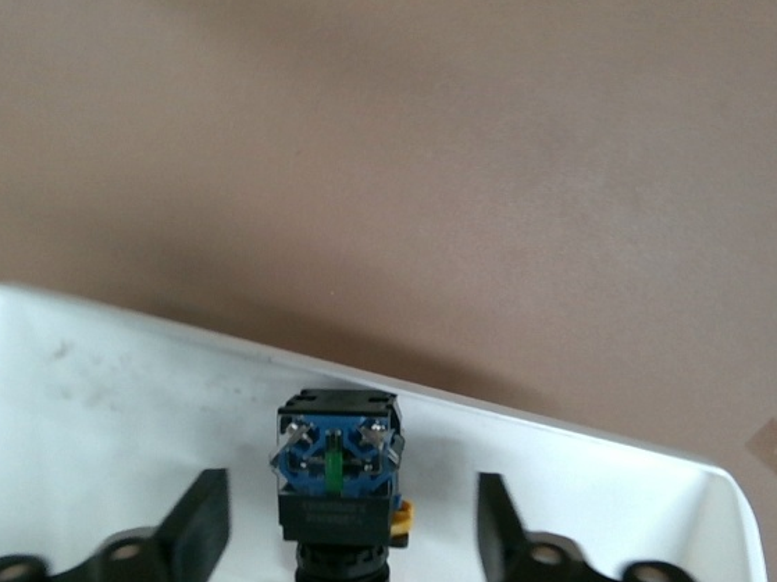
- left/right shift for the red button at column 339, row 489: left 5 mm
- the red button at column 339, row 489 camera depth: 161 mm
